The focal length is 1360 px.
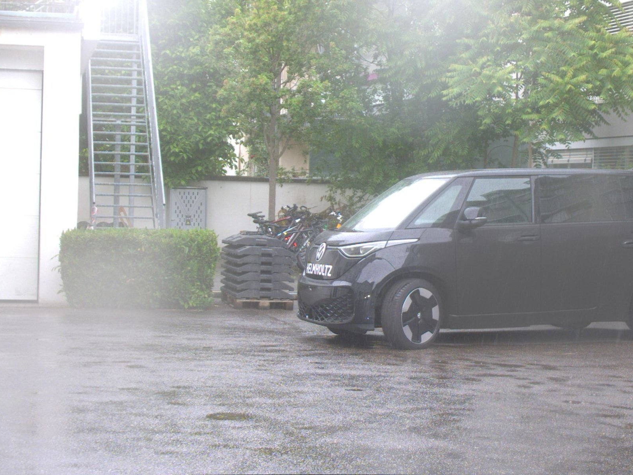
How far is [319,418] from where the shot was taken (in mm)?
8951

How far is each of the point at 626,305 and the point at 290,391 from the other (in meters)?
5.56

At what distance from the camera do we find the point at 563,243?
47.0 feet

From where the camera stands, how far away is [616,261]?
14.4 metres

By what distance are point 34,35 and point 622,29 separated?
1163cm

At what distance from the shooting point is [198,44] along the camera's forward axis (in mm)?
30603

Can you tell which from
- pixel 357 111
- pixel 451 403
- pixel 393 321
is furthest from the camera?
pixel 357 111

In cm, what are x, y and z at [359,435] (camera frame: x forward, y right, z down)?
(840, 26, 122)

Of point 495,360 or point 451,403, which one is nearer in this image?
point 451,403

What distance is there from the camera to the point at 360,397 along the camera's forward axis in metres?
10.1

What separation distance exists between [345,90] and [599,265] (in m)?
13.4

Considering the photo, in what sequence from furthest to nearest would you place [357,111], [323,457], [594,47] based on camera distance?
[357,111] > [594,47] > [323,457]

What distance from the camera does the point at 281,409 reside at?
9237 millimetres

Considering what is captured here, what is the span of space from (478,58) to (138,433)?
729 inches

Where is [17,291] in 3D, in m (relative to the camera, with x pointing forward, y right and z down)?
(19.68, -4.36, 0.78)

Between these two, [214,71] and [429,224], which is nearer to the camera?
[429,224]

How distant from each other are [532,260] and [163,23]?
17.8 meters

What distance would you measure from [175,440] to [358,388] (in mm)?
2697

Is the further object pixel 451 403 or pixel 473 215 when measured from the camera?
pixel 473 215

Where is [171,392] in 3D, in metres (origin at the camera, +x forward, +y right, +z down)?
(9.81, -1.05, 1.12)

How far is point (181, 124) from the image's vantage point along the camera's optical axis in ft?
97.2

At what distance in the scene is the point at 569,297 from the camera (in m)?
14.3

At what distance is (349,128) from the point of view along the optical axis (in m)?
27.4
